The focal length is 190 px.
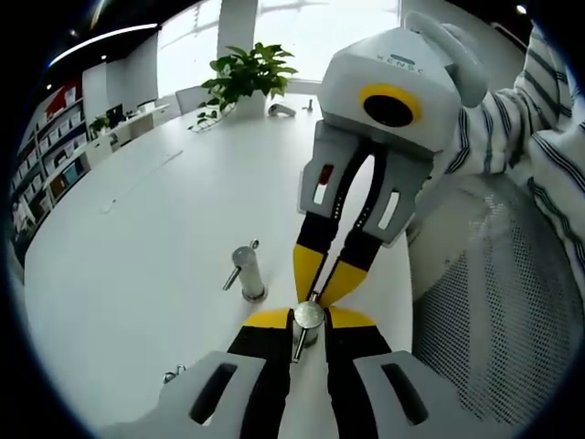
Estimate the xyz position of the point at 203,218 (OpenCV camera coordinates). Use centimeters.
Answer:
(-15.2, -0.9, 26.0)

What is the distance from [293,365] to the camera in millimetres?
137

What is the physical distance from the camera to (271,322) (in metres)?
0.09

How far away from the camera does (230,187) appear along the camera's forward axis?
0.32 m

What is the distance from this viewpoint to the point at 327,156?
4.61 inches

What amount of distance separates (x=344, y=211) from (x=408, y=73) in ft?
0.82

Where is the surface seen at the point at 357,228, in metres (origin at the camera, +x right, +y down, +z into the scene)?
(0.032, 0.003, 0.118)

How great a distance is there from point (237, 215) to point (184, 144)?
445 millimetres

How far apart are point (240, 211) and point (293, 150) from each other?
0.824 feet

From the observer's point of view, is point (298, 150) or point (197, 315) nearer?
point (197, 315)

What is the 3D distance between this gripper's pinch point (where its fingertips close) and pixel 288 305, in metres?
0.07

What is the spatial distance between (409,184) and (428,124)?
0.05m

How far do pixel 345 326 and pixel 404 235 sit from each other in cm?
22.3

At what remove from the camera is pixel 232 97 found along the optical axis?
1.953ft

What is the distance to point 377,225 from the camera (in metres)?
0.11

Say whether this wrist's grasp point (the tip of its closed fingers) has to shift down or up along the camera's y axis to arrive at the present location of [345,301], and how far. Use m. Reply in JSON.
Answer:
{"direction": "down", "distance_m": 0.022}

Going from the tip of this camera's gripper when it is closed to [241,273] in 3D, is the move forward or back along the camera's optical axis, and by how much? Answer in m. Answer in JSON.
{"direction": "forward", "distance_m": 0.030}

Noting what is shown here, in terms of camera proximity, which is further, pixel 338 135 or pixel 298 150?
pixel 298 150

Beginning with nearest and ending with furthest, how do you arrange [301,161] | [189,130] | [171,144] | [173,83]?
[301,161]
[171,144]
[189,130]
[173,83]

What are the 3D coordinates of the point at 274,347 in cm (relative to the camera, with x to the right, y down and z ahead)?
(-1.3, 5.1, 6.8)

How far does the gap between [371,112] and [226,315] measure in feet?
0.65

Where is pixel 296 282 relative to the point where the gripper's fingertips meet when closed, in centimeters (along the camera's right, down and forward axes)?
(-1.0, -1.9, 1.4)

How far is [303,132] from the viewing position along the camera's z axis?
1.907 ft

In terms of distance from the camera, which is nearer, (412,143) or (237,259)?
(412,143)

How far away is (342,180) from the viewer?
0.12 metres

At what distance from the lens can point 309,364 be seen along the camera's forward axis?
0.14m

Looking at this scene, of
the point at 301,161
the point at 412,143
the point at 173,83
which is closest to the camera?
the point at 412,143
